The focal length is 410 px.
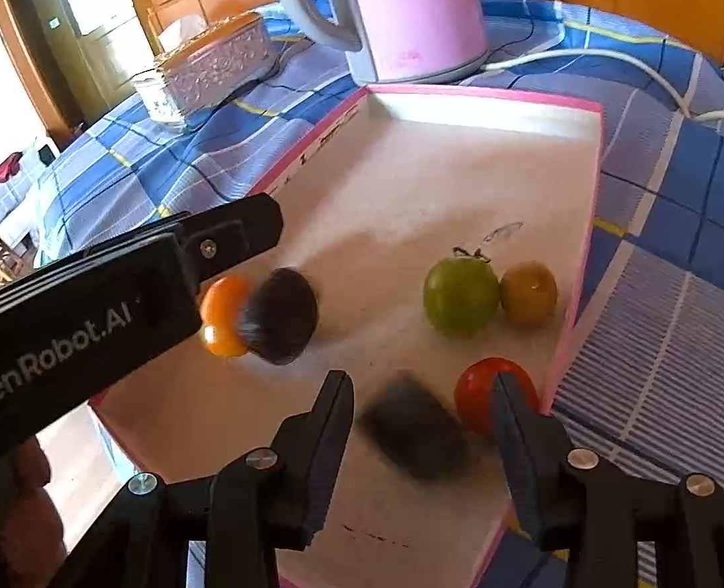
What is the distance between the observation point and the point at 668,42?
0.886ft

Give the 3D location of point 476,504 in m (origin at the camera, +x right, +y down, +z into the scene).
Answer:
(0.038, 0.075, 0.127)

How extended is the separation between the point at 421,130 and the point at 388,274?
0.450 feet

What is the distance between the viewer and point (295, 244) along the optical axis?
23.7 centimetres

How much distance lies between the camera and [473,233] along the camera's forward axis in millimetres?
207

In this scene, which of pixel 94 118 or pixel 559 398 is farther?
pixel 94 118

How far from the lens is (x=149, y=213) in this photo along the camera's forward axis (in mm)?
337

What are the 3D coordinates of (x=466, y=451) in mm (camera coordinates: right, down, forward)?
(37, 59, 140)

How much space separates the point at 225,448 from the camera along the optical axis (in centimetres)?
16.7

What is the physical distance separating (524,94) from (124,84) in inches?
157.35

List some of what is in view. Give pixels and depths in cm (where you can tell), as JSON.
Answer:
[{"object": "pink tray", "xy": [582, 232]}, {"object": "cloth", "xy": [697, 339], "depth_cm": 14.0}]

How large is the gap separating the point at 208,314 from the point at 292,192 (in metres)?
0.112

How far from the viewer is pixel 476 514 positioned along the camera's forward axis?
0.410ft

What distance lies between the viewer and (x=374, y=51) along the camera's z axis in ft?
1.027

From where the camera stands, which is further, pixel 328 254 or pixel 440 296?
pixel 328 254

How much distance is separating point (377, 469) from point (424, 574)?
0.044 metres

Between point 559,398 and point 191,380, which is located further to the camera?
point 191,380

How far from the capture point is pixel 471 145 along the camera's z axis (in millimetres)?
255
